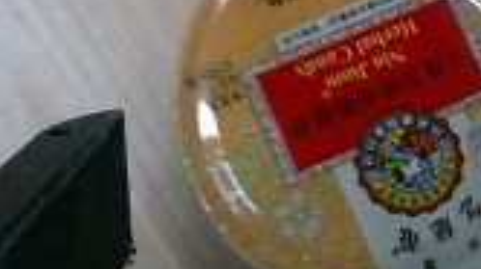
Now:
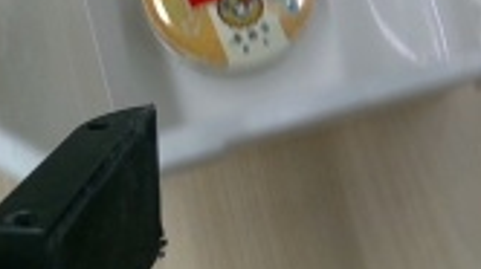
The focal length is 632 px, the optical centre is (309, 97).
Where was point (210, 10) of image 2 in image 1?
moved
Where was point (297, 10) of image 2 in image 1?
moved
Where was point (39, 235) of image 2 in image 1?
on the gripper
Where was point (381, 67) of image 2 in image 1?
out of view
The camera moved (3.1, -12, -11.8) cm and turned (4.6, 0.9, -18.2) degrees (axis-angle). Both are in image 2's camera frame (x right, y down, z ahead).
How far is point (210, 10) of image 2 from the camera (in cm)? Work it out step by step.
Same point in image 1: it moved, so can't triangulate
Depth by eye ~ 25.5 cm
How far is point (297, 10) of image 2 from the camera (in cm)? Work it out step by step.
Same point in image 1: it moved, so can't triangulate
Depth by eye ~ 25.9 cm
